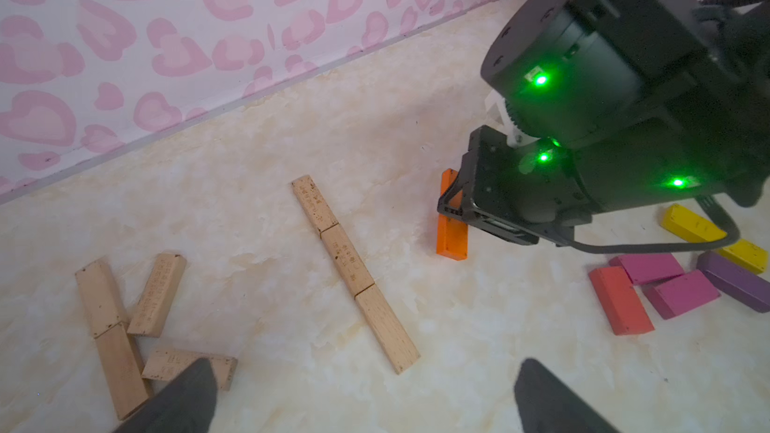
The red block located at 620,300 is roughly 3.6 cm across.
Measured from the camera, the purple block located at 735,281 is 31.9 cm away.
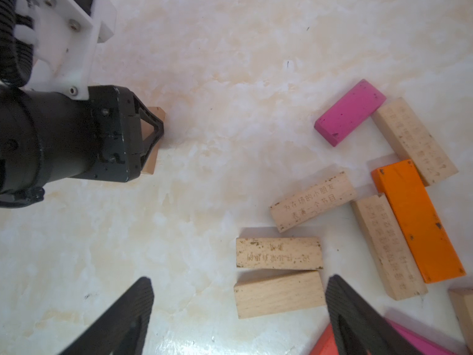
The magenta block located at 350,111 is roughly 3.0 cm across.
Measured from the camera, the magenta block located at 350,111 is 19.8 cm away.
